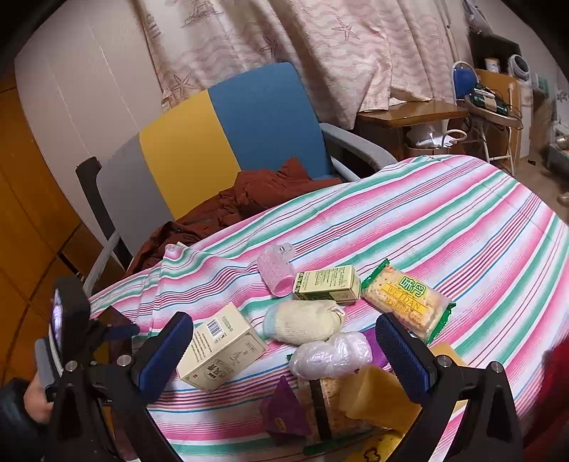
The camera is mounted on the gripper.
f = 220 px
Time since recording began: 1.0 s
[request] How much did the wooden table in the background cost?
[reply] Can't tell from the photo
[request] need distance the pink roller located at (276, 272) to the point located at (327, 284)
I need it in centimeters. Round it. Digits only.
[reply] 7
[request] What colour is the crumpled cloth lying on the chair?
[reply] Reddish brown
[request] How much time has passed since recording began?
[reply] 1.0 s has passed since recording began.
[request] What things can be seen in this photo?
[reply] A striped cloth covered with small packages and boxes, a multicoloured chair with a brown cloth on it, a curtain, a wooden table and black gripper parts.
